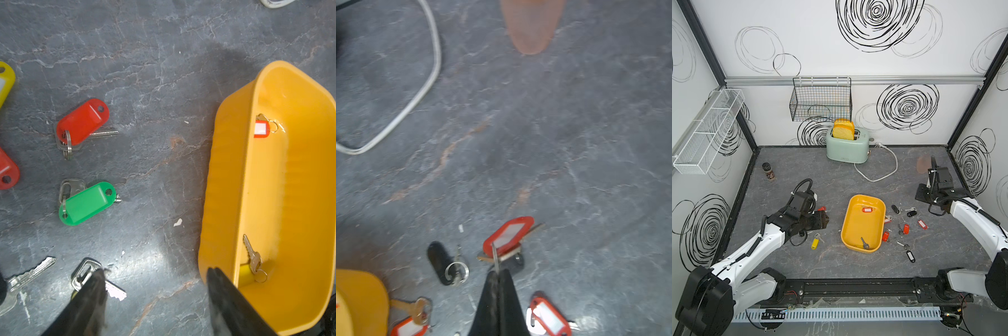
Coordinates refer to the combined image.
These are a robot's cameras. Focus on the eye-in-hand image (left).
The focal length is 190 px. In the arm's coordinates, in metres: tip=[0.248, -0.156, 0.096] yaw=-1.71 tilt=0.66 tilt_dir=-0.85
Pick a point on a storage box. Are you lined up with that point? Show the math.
Storage box: pixel (220, 189)
Going straight down, the gripper lands at: (113, 228)
Error right in the image ≈ 0.097 m
Error up in the image ≈ 0.033 m
Image right, in the arm's axes = (cos(yaw), sin(yaw)) = (cos(-1.71), sin(-1.71)) = (-0.139, -0.990)
Image up, in the arm's axes = (-sin(yaw), cos(yaw)) = (0.990, -0.139)
Move = error right × image right + error up × image up = 0.097 × (-0.139, -0.990) + 0.033 × (0.990, -0.139) = (0.019, -0.101) m
Target = tip + move = (0.248, -0.156) + (0.019, -0.101) = (0.267, -0.257) m
Distance to move = √(0.019² + (-0.101)²) = 0.103 m
Lined up (within 0.02 m)? 0.103 ≥ 0.02, so no
